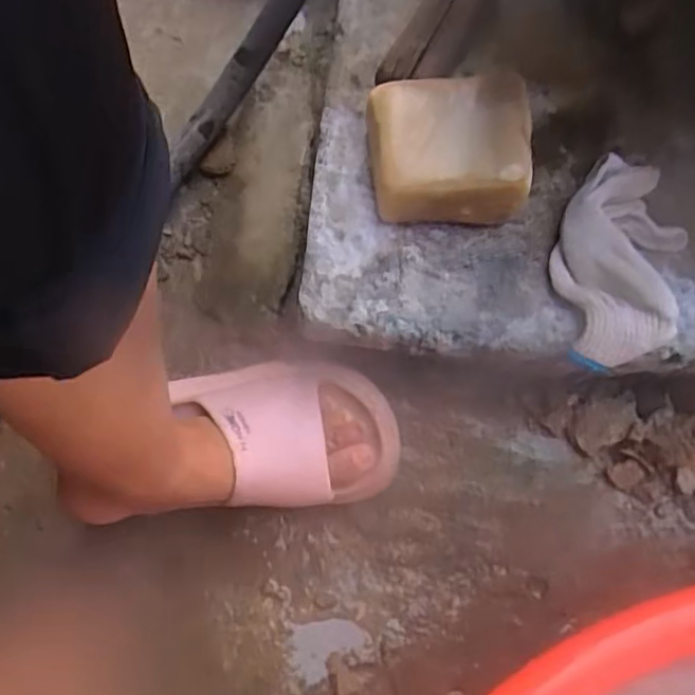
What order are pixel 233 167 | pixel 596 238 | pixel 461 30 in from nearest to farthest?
pixel 596 238 → pixel 461 30 → pixel 233 167

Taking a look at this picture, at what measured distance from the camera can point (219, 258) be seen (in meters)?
0.600

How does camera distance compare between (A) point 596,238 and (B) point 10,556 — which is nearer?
(A) point 596,238

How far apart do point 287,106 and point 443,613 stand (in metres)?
0.432

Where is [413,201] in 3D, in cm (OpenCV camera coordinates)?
(4.2, -9.5, 45.6)

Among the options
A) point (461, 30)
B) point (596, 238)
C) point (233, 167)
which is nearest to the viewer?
point (596, 238)

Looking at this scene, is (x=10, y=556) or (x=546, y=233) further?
(x=10, y=556)

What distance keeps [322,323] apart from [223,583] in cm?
22.0

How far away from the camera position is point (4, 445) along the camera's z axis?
566 millimetres

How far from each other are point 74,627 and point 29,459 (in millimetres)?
134

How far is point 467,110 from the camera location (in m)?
0.441

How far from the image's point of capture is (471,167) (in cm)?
43.6

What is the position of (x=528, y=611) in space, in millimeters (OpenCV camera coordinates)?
(136, 200, 536)

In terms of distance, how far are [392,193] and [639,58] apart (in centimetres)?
21.8

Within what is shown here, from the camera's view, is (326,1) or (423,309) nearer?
(423,309)

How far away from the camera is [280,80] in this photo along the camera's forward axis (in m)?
0.618

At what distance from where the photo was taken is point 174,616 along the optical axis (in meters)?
0.535

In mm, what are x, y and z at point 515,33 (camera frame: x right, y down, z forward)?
(126, -235, 525)

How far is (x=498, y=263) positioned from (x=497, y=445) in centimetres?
14.2

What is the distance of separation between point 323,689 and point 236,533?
5.12 inches

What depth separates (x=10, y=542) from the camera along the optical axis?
54.3cm

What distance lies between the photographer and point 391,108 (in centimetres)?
44.8

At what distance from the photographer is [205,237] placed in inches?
24.02
